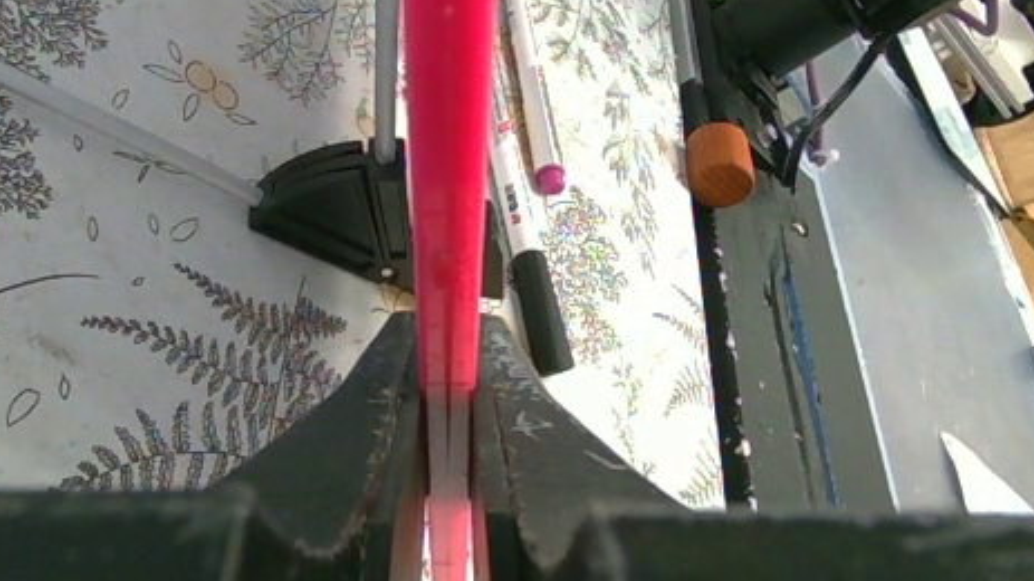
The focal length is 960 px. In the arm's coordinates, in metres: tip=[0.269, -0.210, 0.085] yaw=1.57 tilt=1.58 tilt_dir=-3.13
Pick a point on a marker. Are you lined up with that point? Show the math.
Marker: at (543, 144)
Spot straight below the gripper: (187, 494)
Gap right in the image ~ 0.109 m
Gap up in the image ~ 0.169 m
Image right, in the arm's axes = (cos(yaw), sin(yaw)) = (cos(1.57), sin(1.57)) = (0.001, 1.000)
Image up, in the arm's axes = (-sin(yaw), cos(yaw)) = (-1.000, 0.001)
Move = gap right * image right + gap up * image up = 0.109 * (0.001, 1.000) + 0.169 * (-1.000, 0.001) = (-0.169, 0.109) m
New position = tip + move = (0.269, -0.210) + (-0.169, 0.109) = (0.100, -0.101) m
Distance to move = sqrt((-0.169)**2 + 0.109**2) = 0.201 m
Lined up (within 0.02 m)? 0.201 >= 0.02, so no
